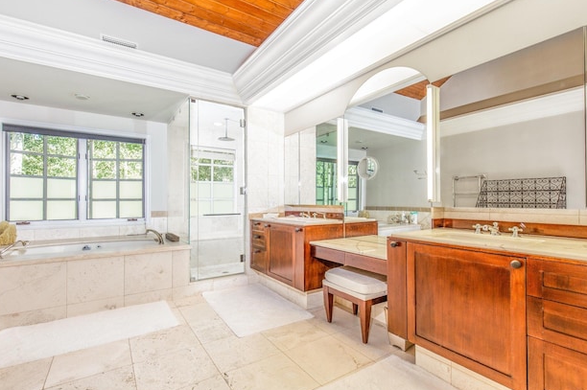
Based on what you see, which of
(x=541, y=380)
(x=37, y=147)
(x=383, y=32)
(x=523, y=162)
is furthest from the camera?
(x=37, y=147)

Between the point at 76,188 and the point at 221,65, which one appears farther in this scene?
the point at 76,188

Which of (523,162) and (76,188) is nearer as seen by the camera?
(523,162)

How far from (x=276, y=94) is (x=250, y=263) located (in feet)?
7.04

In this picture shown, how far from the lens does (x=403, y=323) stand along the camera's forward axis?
1857 millimetres

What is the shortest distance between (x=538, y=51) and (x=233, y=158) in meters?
3.12

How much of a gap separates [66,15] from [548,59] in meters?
3.39

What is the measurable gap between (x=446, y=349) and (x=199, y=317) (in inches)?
82.4

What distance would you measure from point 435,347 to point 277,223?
1908 millimetres

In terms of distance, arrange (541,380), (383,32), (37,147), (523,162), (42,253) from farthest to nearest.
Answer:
1. (37,147)
2. (42,253)
3. (383,32)
4. (523,162)
5. (541,380)

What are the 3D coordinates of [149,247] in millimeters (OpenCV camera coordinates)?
(-1619, 591, 3208)

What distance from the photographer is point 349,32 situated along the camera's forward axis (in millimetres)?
2018

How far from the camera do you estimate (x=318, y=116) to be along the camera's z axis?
3.31m

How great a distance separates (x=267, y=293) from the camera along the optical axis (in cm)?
333

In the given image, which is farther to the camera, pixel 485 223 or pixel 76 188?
pixel 76 188

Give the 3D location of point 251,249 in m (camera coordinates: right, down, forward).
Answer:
(-0.54, 0.71, 3.71)

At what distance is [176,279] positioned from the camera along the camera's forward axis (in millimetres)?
3302

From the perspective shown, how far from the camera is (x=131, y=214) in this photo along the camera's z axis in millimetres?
4272

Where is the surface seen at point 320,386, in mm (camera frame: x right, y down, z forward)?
(162, 1131, 1675)

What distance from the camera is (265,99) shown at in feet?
11.3

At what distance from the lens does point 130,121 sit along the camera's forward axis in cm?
423

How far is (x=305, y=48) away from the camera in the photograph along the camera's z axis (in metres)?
2.37

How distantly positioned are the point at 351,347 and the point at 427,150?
5.22 feet
